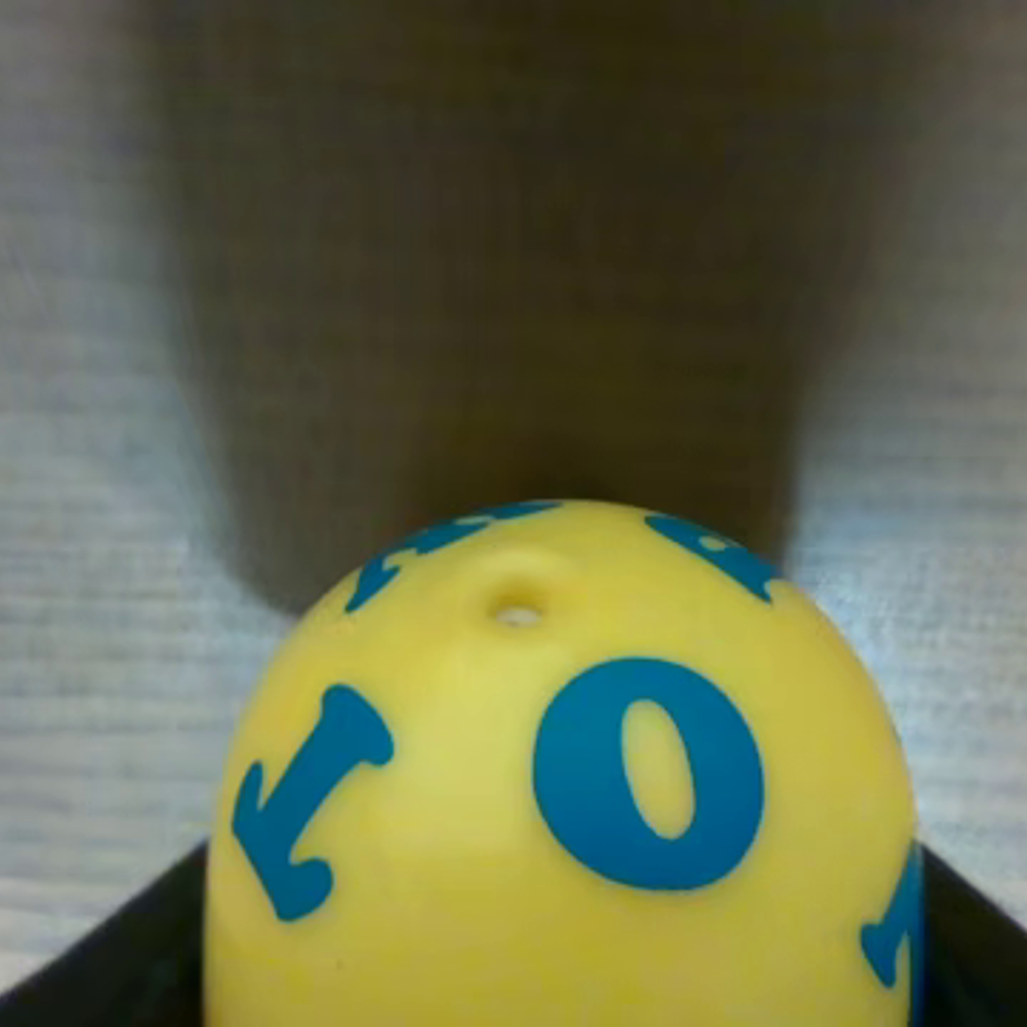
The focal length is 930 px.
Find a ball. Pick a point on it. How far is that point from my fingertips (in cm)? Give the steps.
Where the fingertips would meet: pixel (539, 843), depth ≈ 9.5 cm
Ball: pixel (557, 771), depth ≈ 6.1 cm
Ahead = object depth − fingertip depth = 6.1 − 9.5 = -3.4 cm
Right of the fingertips ≈ 0.2 cm
Down from the fingertips ≈ -1.7 cm
Straight-line distance = √(ahead² + right² + down²) = √((-3.4)² + 0.2² + (-1.7)²) = 3.8 cm
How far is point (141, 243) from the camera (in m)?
0.09
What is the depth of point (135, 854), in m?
0.13
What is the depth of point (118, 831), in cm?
12.8
